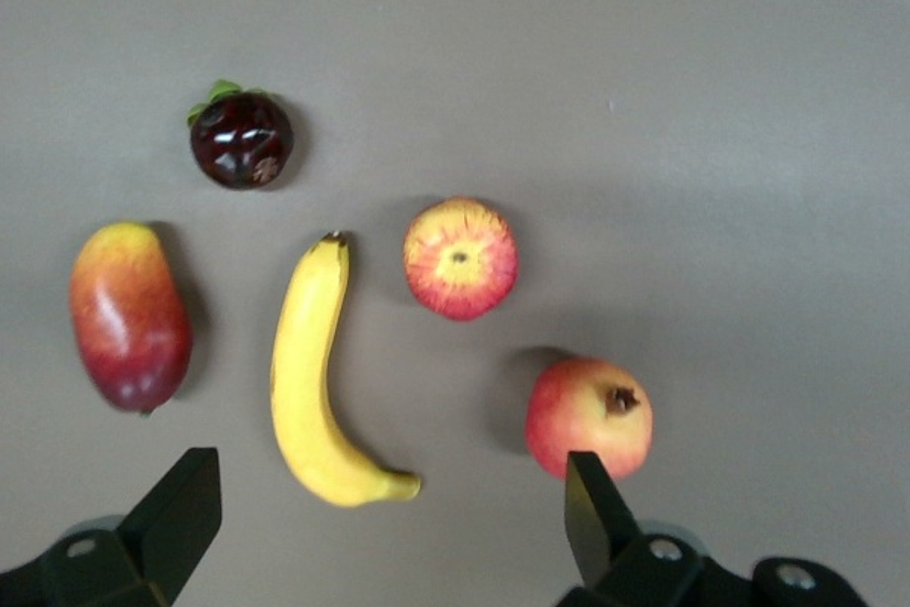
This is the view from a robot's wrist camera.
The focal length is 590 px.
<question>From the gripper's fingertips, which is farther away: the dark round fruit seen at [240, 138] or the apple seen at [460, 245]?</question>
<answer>The dark round fruit.</answer>
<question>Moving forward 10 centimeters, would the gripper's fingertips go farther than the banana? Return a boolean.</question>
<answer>False</answer>
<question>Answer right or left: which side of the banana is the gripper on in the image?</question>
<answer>Right.</answer>
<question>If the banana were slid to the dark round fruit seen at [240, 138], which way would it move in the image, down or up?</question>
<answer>Up.</answer>
